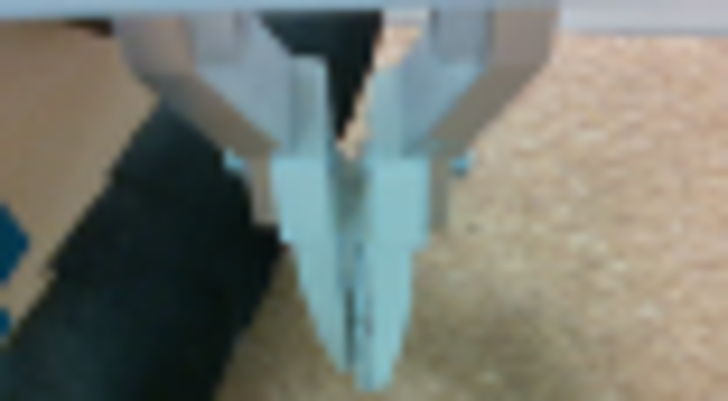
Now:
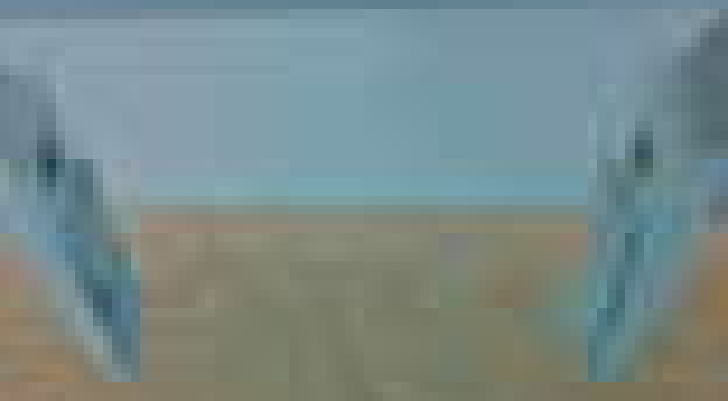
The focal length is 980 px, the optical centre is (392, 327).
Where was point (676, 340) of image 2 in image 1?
out of view
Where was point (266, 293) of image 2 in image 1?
out of view
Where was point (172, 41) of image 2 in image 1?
out of view
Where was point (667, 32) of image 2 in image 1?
out of view
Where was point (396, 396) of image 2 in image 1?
out of view
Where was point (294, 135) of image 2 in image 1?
out of view
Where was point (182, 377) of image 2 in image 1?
out of view
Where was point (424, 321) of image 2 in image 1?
out of view
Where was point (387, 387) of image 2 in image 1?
out of view
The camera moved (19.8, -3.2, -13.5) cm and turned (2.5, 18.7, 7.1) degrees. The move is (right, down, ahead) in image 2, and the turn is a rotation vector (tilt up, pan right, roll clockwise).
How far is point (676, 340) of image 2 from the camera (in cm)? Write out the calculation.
In image 1: out of view, so can't triangulate
Depth ≈ 48.2 cm
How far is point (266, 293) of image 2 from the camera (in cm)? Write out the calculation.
In image 1: out of view, so can't triangulate
Depth ≈ 49.7 cm
